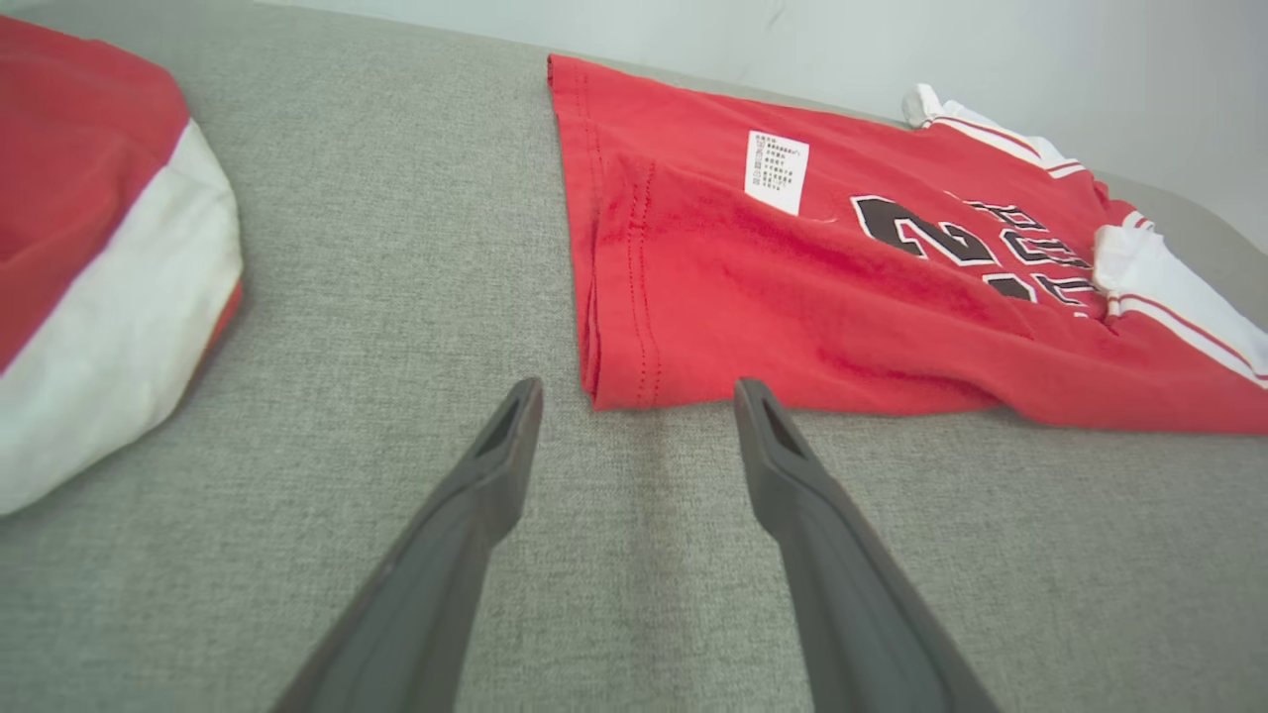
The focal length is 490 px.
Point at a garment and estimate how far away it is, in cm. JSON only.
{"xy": [847, 258], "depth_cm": 18.5}
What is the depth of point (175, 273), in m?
0.127
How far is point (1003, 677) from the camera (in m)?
0.133
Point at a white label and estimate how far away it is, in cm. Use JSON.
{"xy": [777, 154], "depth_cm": 18.4}
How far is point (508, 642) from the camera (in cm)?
11.3
